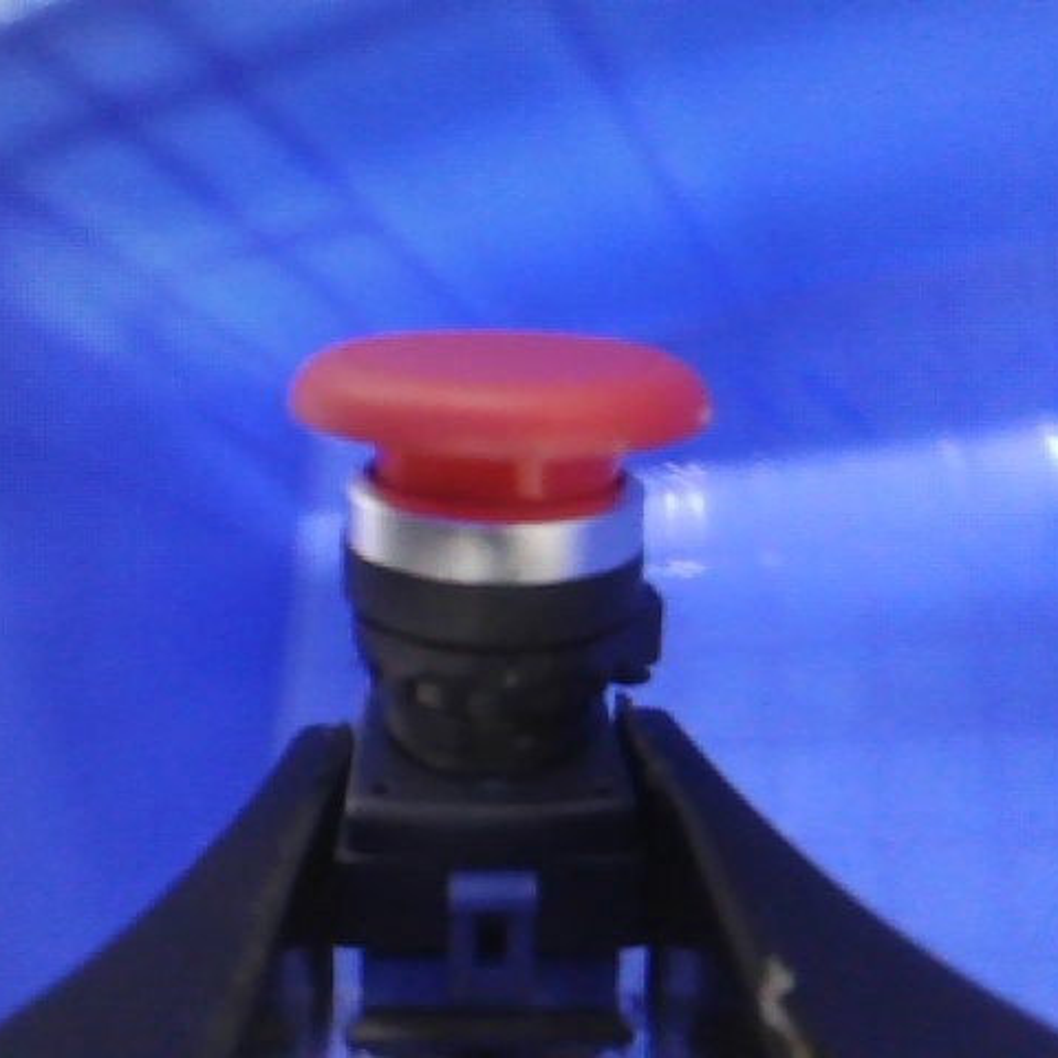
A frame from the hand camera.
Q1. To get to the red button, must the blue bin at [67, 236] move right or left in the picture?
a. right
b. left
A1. a. right

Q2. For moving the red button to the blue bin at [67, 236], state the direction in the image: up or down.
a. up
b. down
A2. a. up

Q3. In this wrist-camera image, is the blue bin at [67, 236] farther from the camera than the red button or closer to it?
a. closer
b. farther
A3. b. farther

